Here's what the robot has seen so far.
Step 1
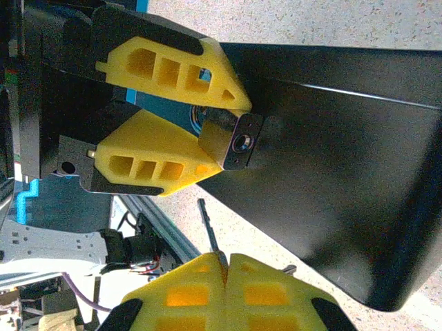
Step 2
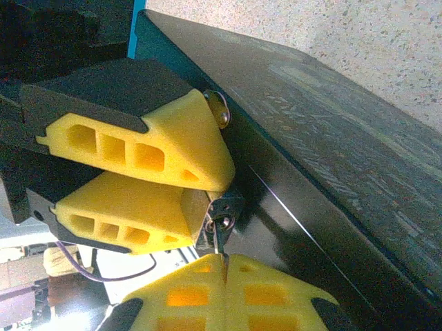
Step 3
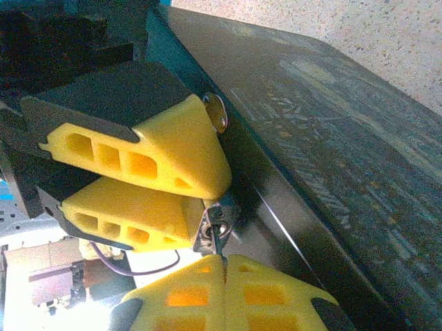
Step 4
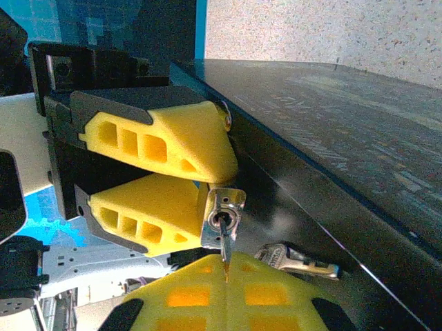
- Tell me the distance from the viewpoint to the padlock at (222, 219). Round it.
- 0.10 meters
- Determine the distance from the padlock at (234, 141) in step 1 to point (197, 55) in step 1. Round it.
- 0.04 meters
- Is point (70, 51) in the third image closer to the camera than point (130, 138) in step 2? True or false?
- false
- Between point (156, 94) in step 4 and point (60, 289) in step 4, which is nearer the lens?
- point (156, 94) in step 4
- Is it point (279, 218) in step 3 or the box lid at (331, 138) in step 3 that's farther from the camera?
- the box lid at (331, 138) in step 3
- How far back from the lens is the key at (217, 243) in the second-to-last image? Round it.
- 0.10 meters
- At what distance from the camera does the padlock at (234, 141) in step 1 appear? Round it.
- 0.13 meters
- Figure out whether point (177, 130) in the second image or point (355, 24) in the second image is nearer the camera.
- point (177, 130) in the second image
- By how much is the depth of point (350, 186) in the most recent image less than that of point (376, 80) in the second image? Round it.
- 0.16 meters
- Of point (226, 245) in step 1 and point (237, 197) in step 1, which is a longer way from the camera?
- point (226, 245) in step 1
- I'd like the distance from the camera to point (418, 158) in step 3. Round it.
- 0.13 meters
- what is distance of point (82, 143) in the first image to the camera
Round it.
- 0.11 meters
